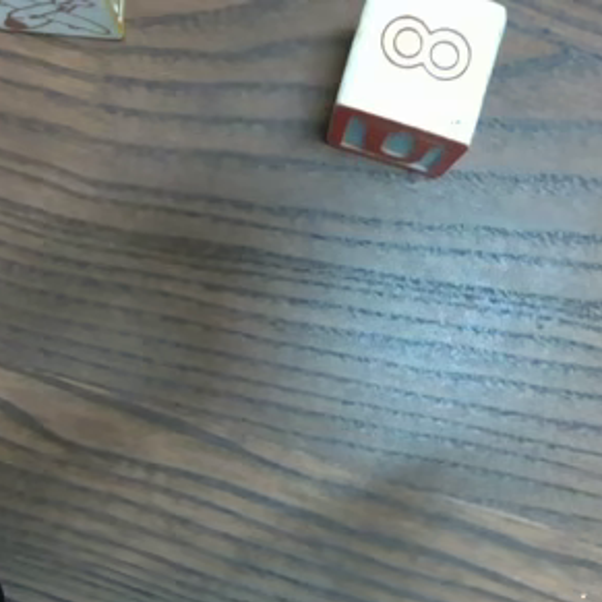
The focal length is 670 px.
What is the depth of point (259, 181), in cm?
16.9
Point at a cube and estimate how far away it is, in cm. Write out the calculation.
Location: (425, 48)
Edges: (351, 56), (482, 95)
Size in pixels = sqrt((482 - 351)^2 + (95 - 56)^2) = 137 px
Actual size: about 2.8 cm
Depth = focal length * actual size / size in pixels = 670 * 2.8 / 137 = 13.7 cm
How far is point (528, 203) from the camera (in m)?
0.173
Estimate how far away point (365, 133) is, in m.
0.154
